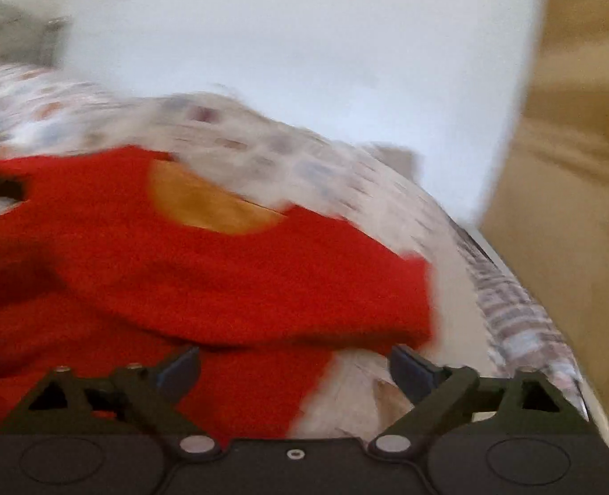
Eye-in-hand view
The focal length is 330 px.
Operator: From where this photo was taken, how far away is the spot at 242,150? Report lengths in m. Just the number.
Robot: 0.468
Operator: How much larger is the depth of the spot at 213,2 than that of the spot at 530,396? Report lengths in m. Just the number.
Robot: 1.009
Operator: Tell me which of the spot at 479,188 and the spot at 117,220 sits nearer to the lens.
Robot: spot at 117,220
Operator: Depth ordering question: the spot at 516,320 in front of the spot at 116,61 relative to the camera? Return a boolean.
Robot: True
